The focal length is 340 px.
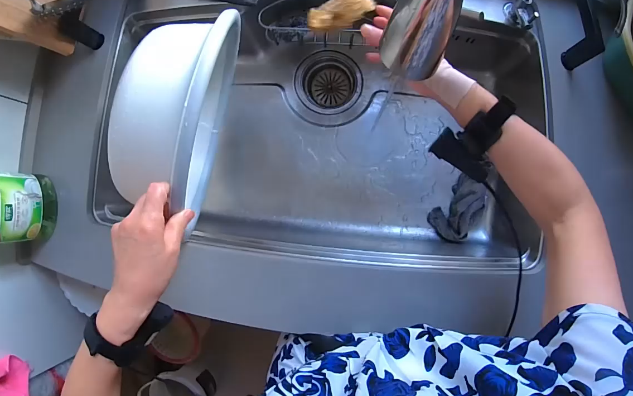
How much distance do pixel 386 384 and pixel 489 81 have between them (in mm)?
616

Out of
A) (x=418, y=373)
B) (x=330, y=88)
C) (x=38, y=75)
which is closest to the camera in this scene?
(x=418, y=373)

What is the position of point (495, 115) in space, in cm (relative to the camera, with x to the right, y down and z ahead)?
(19.2, -8.2, 32.2)

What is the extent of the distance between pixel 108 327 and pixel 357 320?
31.7 cm

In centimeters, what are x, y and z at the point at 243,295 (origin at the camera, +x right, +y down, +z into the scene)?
(-9.9, 13.6, 45.8)

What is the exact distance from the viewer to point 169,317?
1.126 ft

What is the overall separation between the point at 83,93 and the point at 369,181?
57.2 cm

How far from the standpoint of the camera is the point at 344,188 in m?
0.676

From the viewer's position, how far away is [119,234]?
27.9 cm

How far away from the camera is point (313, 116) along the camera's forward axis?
68.4 centimetres

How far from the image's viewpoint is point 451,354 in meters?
0.266

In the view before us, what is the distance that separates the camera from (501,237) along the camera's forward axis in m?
0.635

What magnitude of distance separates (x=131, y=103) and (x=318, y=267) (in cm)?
30.1

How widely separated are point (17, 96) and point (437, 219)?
87.1cm

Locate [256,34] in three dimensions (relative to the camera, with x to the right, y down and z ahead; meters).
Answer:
(-0.113, -0.321, 0.615)

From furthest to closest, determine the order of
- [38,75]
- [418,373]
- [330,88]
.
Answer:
1. [330,88]
2. [38,75]
3. [418,373]

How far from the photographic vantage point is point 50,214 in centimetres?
50.3

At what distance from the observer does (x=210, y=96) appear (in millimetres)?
545

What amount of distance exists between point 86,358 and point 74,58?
527 millimetres

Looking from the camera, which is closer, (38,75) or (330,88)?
(38,75)

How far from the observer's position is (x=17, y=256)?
0.487m
